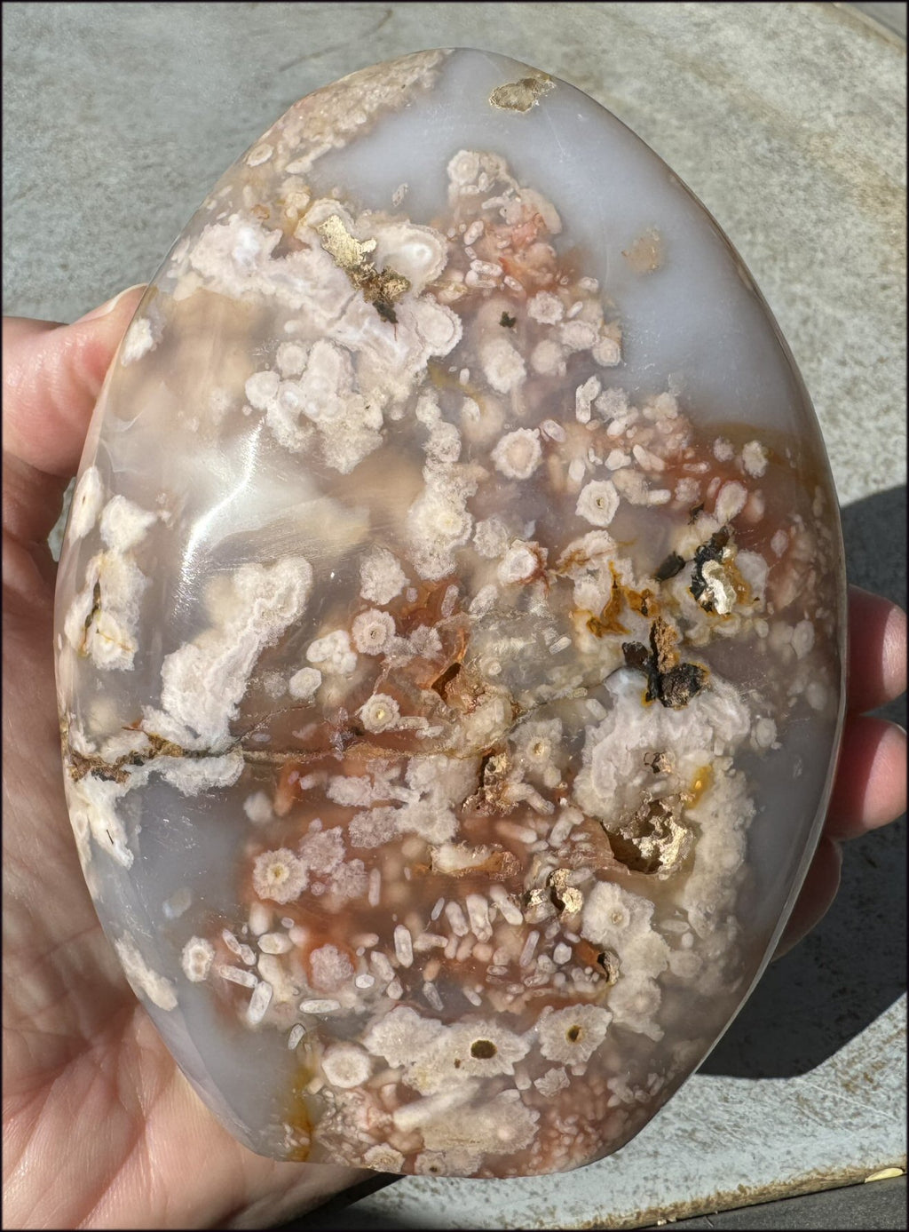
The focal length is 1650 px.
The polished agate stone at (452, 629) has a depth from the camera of 22.2 centimeters.
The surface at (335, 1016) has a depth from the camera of 22.8 centimeters.
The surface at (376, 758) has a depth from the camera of 22.4 centimeters.
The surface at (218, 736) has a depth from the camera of 22.5 centimeters.
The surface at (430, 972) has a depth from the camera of 22.6 centimeters.
